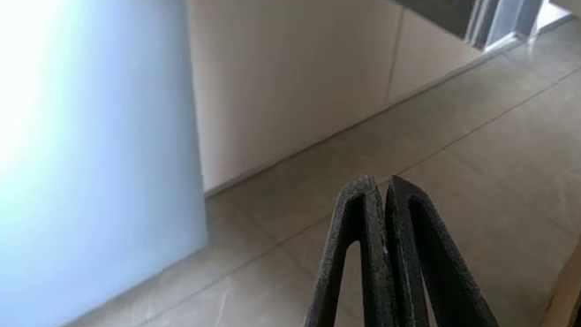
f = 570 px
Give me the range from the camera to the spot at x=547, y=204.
141.2 centimeters
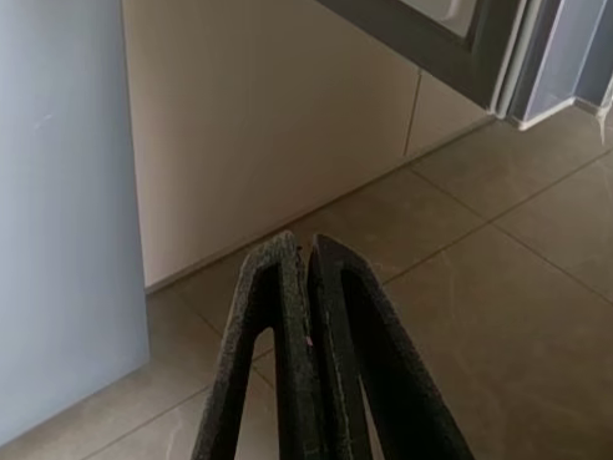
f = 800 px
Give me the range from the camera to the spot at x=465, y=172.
163.8 centimeters
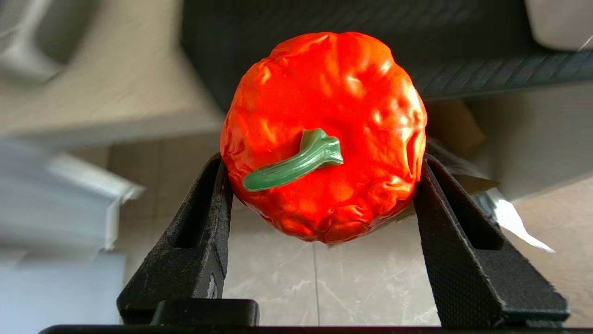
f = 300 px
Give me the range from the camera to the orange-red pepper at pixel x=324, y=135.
8.7 centimeters
